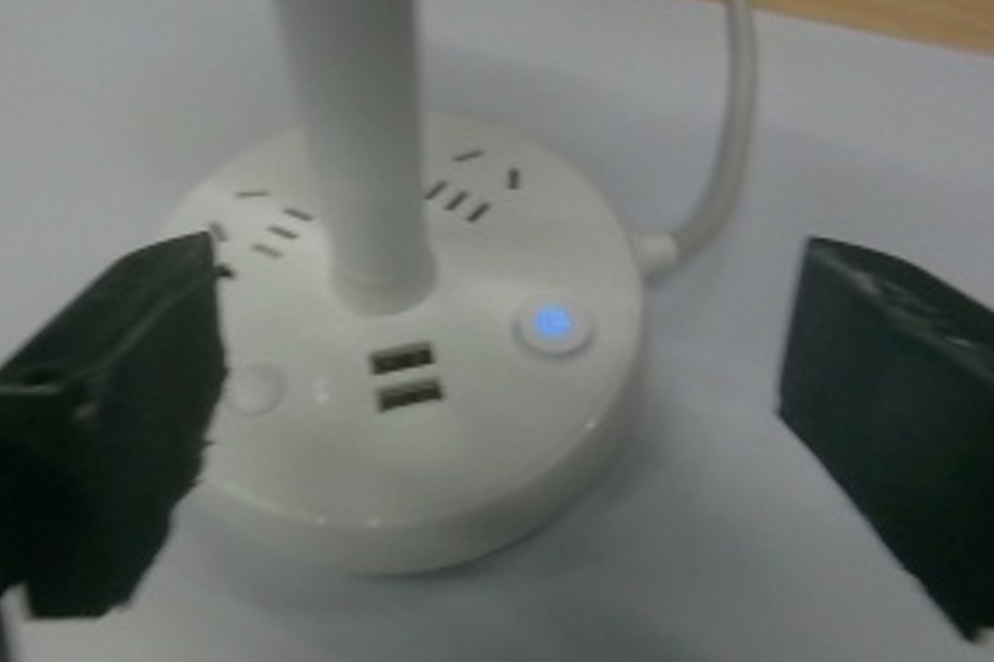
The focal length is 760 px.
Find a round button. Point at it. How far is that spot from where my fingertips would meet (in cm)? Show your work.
Where the fingertips would meet: at (486, 285), depth ≈ 11.2 cm
Round button: at (554, 320), depth ≈ 16.3 cm
Ahead = object depth − fingertip depth = 16.3 − 11.2 = 5.1 cm
Right of the fingertips ≈ 1.9 cm
Down from the fingertips ≈ 1.1 cm
Total distance = √(ahead² + right² + down²) = √(5.1² + 1.9² + 1.1²) = 5.6 cm
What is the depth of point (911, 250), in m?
0.212
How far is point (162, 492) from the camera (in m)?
0.077
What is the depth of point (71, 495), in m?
0.066
